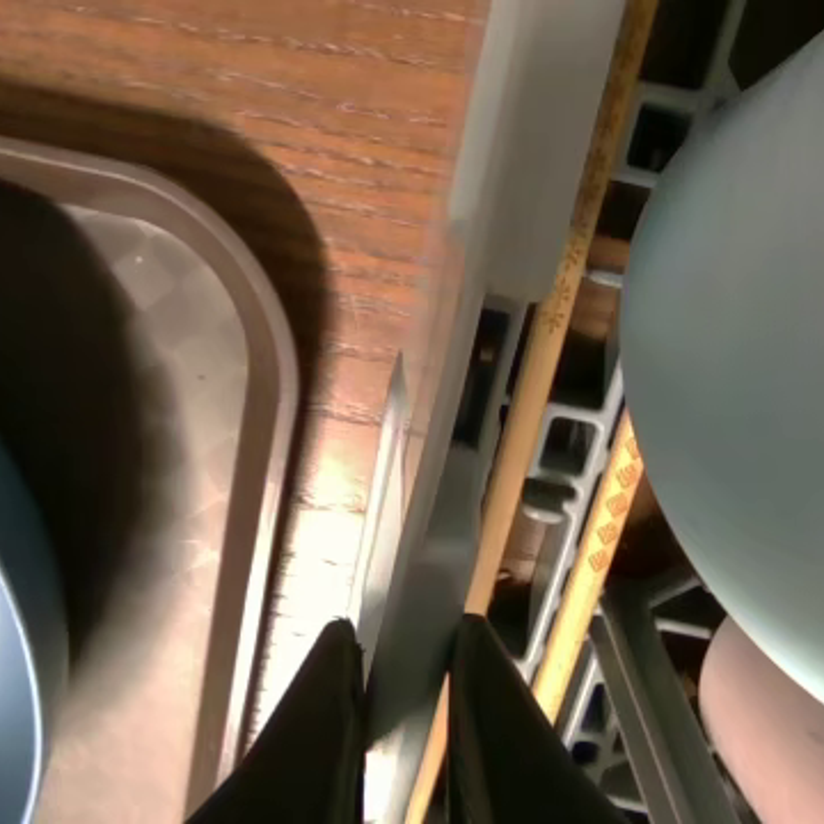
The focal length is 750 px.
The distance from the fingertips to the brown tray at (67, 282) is 0.134m.
